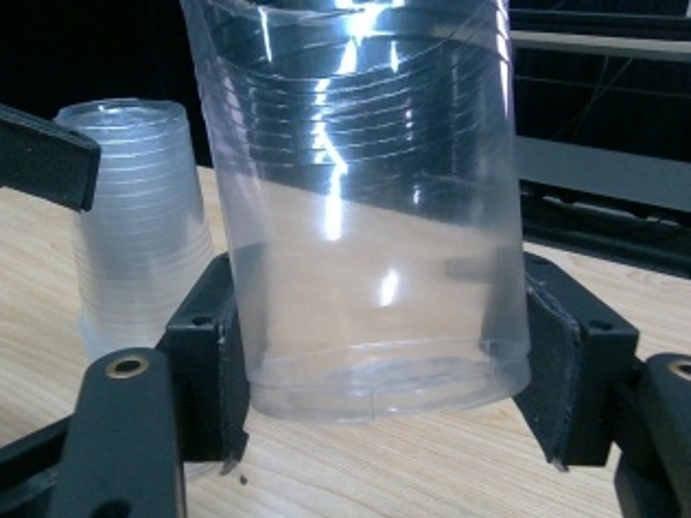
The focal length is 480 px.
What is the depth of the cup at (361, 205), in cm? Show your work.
Physical span: about 5.0 cm
Edge pixels: (224, 214), (516, 195)
Span in pixels = sqrt((516 - 224)^2 + (214 - 195)^2) = 293 px
Depth = focal length * physical span / span in pixels = 480 * 5.0 / 293 = 8.2 cm
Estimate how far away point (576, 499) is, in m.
0.247
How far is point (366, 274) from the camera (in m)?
0.075
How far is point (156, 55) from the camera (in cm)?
145.7
